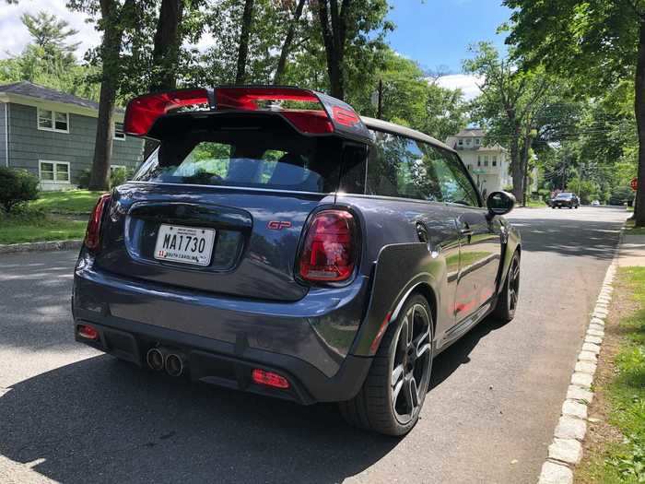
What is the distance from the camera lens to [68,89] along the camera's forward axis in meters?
54.8

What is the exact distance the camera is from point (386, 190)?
297cm

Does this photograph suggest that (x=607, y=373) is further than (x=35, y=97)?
No

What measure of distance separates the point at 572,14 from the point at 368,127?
1898 centimetres

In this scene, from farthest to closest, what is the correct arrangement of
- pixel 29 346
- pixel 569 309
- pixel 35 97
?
pixel 35 97
pixel 569 309
pixel 29 346

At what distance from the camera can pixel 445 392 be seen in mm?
3598

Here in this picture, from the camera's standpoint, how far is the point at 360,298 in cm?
244

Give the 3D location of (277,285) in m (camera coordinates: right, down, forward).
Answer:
(-0.20, 0.20, 2.43)

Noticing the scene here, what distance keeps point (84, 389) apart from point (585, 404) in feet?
10.2

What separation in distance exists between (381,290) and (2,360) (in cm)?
277

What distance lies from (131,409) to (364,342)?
1.45 metres

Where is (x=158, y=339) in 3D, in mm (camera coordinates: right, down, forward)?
(-797, 473, 2580)

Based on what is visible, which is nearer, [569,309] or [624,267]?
[569,309]

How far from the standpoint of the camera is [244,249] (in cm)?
250

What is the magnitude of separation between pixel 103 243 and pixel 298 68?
24.9m

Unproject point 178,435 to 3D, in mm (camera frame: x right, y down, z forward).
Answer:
(-740, 993, 2732)

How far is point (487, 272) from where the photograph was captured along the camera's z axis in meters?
4.39

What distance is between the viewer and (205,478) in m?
2.36

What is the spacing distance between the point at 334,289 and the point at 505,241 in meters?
3.02

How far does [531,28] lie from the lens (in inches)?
741

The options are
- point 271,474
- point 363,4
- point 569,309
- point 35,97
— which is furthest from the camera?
point 35,97

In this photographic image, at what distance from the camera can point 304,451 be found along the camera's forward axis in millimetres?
2656

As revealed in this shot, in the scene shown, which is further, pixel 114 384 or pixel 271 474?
pixel 114 384
